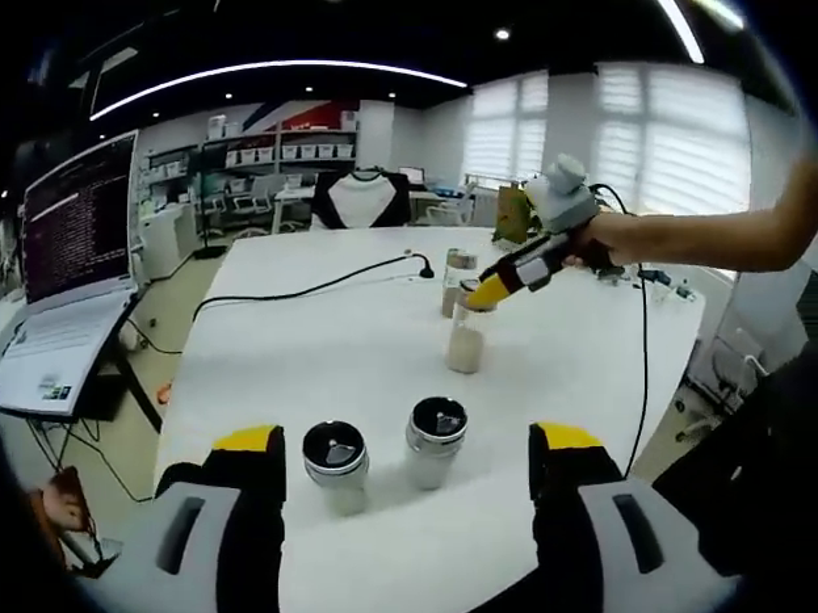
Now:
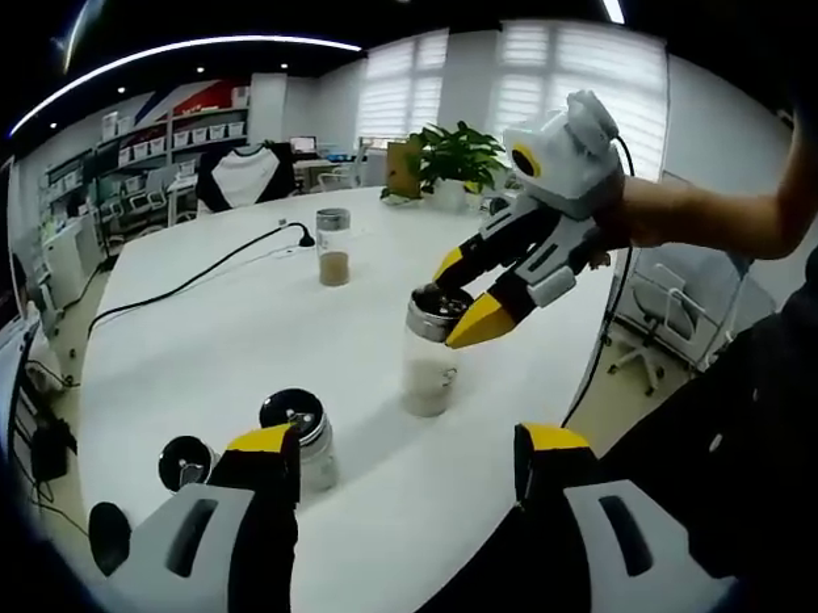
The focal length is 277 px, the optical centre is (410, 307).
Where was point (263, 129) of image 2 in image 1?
[371, 154]
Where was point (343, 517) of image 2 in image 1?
[444, 516]
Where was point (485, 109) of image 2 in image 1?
[587, 157]
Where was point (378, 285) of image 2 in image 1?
[493, 324]
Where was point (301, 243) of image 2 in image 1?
[421, 274]
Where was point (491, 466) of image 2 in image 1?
hidden
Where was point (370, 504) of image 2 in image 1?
[470, 508]
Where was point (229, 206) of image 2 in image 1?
[343, 225]
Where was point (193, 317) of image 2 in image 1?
[316, 322]
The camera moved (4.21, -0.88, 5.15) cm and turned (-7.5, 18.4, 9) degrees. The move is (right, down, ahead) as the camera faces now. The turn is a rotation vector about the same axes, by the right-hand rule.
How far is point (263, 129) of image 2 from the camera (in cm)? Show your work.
In image 1: (371, 154)
Lens distortion: too large to triangulate
Depth by eye ~ 347.7 cm
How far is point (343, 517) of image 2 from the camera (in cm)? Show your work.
In image 1: (444, 516)
Lens distortion: too large to triangulate
Depth by eye ~ 16.3 cm
